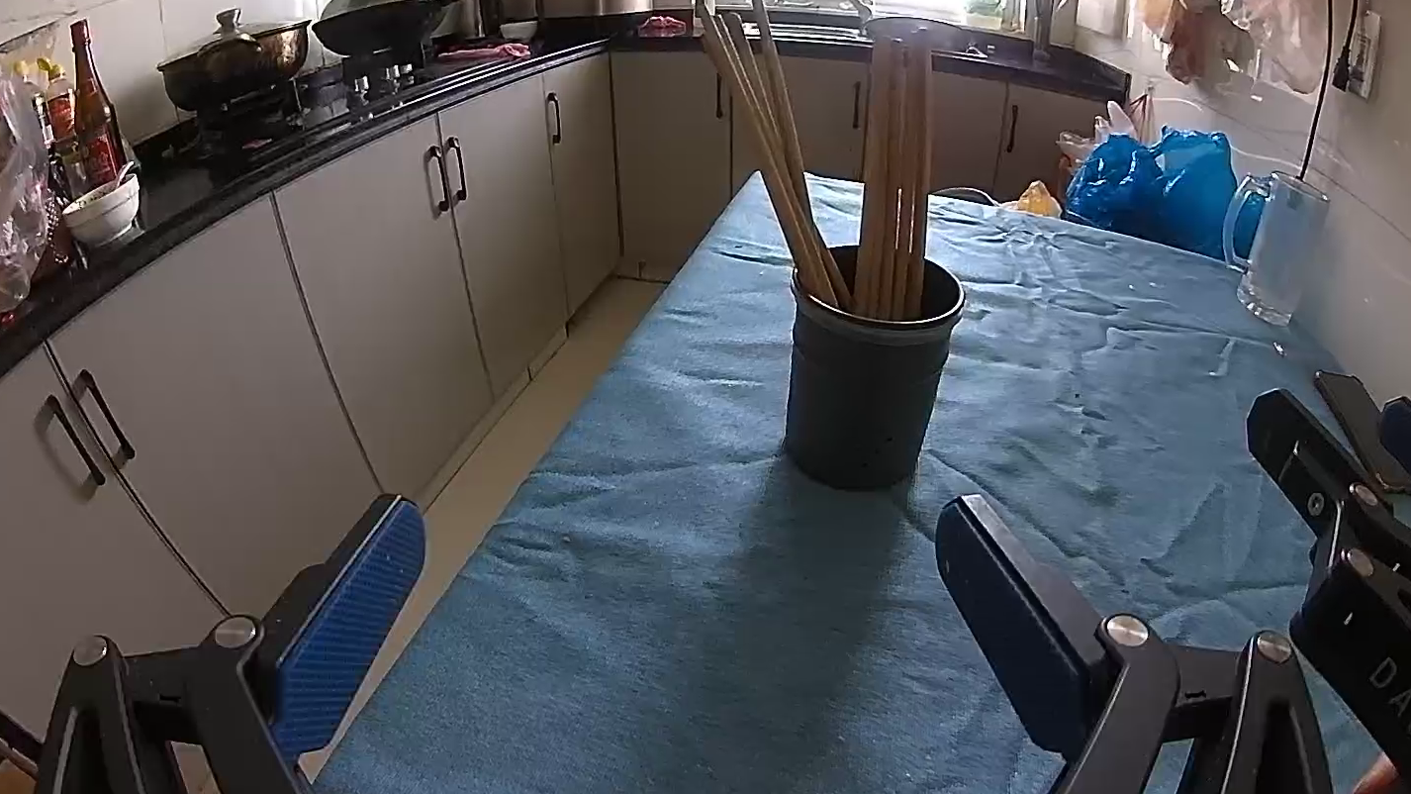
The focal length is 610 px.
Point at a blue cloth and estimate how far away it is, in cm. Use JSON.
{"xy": [701, 695], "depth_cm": 20.1}
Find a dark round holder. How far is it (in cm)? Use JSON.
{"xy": [861, 396], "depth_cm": 26.1}
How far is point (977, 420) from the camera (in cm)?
33.1
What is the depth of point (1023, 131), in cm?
133.3
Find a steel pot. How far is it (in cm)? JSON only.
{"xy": [234, 60], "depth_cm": 70.2}
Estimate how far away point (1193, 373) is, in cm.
35.7
